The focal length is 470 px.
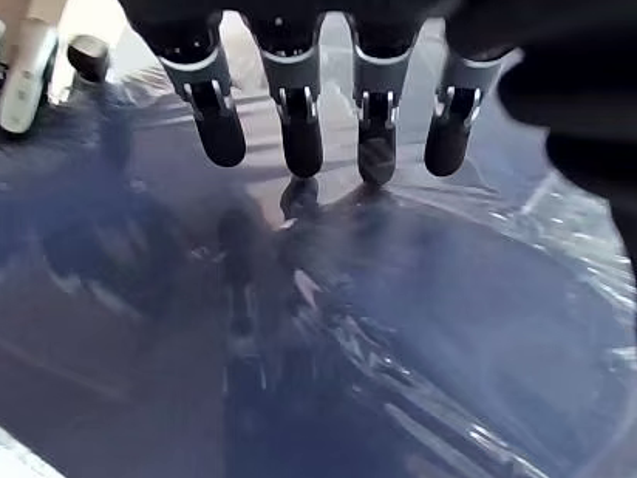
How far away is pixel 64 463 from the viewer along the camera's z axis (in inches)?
3.67

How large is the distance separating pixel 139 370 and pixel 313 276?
0.05 meters

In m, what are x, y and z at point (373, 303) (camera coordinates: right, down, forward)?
(0.015, 0.018, 0.128)

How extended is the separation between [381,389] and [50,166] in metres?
0.13

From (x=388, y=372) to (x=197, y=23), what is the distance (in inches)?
3.53

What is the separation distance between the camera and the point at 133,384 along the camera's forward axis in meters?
0.11

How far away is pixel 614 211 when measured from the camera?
0.193 ft

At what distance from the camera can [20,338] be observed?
0.379ft

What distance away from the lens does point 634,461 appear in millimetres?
97

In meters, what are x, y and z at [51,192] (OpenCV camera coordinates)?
(-0.084, -0.014, 0.156)

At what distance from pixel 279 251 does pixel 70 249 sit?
0.06m

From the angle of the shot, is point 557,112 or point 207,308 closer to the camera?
point 557,112

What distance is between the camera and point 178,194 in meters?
0.16

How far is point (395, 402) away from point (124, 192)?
10.8 cm

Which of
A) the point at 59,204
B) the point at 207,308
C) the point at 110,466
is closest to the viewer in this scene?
the point at 110,466

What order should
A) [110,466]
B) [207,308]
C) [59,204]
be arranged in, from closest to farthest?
[110,466]
[207,308]
[59,204]

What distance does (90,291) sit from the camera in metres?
0.13

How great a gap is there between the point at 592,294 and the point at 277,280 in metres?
0.09

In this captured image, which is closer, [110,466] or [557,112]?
[557,112]

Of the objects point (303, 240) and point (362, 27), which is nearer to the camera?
point (362, 27)

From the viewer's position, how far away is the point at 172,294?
0.433 feet

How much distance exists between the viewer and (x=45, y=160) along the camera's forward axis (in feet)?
0.55

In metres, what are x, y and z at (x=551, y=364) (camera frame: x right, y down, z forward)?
(0.060, 0.032, 0.117)
